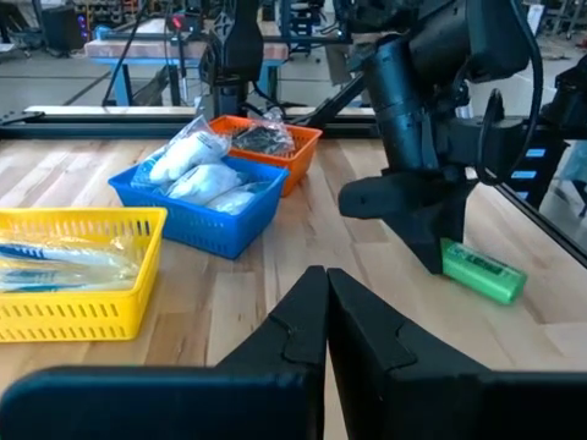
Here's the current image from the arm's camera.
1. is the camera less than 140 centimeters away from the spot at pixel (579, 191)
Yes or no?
no
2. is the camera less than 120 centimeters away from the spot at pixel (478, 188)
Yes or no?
yes
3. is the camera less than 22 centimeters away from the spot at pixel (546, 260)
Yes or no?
no
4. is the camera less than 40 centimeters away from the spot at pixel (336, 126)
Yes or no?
no
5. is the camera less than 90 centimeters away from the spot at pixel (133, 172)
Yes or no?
yes
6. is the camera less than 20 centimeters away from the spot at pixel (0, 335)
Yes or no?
no
